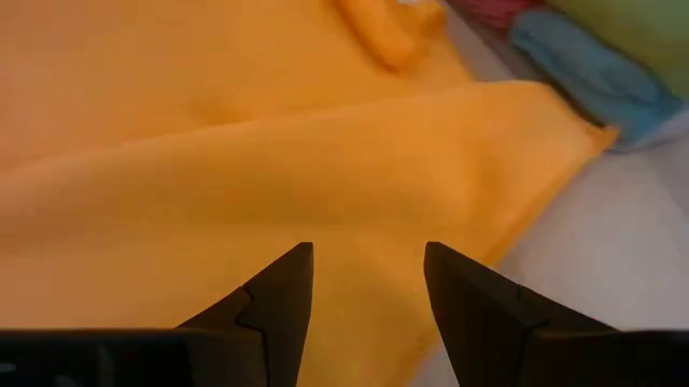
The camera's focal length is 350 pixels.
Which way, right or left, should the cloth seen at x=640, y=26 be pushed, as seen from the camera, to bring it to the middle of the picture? left
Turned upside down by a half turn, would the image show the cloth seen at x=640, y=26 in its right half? no
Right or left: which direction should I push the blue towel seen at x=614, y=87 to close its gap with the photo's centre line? left
